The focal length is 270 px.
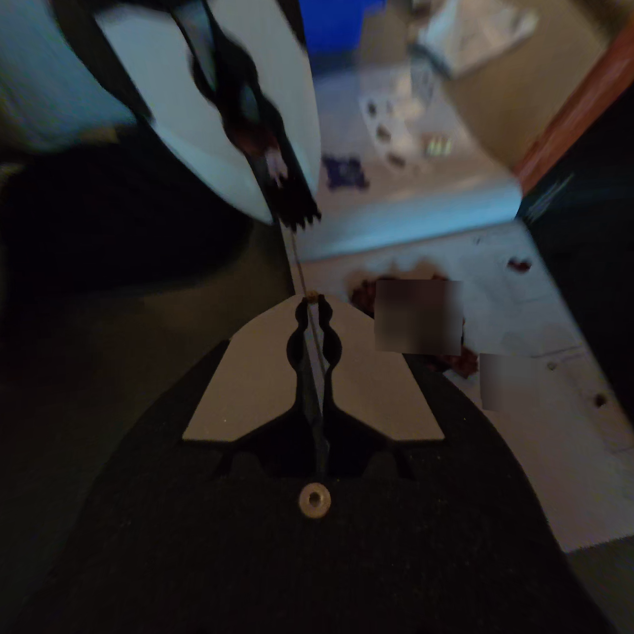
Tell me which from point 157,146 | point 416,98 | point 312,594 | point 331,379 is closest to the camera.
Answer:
point 312,594

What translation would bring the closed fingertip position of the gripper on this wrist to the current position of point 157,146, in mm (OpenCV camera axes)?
(-129, -129, 75)

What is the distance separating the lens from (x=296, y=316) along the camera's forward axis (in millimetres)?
107

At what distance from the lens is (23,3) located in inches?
5.77

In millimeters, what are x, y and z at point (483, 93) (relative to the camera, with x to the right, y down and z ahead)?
(155, -208, 247)

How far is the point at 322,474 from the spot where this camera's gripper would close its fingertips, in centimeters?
10.1

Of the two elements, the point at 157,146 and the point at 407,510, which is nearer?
the point at 407,510

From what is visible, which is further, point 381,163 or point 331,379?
point 381,163

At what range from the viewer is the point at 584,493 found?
0.478ft

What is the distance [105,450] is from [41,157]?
234 millimetres

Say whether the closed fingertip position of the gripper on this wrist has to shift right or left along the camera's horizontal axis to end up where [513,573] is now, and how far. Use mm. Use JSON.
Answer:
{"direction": "right", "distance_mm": 32}

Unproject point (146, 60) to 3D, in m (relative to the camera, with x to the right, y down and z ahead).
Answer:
(-0.066, -0.099, 0.102)

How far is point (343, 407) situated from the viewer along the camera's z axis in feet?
0.23

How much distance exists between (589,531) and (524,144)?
10.87 inches

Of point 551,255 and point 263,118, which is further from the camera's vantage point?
point 551,255

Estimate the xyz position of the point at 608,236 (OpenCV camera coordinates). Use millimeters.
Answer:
(161, -44, 146)

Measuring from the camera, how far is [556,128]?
162 millimetres

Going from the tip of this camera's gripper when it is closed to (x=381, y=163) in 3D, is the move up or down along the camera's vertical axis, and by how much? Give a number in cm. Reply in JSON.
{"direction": "up", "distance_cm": 11.8}

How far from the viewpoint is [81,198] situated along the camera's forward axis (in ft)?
0.65

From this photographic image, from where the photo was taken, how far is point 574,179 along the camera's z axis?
157 millimetres

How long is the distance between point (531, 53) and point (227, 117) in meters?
0.33

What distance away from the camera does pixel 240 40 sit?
0.350 feet

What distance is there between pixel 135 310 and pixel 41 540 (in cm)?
13.4

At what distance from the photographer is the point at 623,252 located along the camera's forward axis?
14.1 centimetres

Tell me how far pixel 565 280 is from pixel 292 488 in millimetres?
217

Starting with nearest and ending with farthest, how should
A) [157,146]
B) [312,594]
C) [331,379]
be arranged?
[312,594] < [331,379] < [157,146]

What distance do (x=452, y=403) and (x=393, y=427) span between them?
0.02 meters
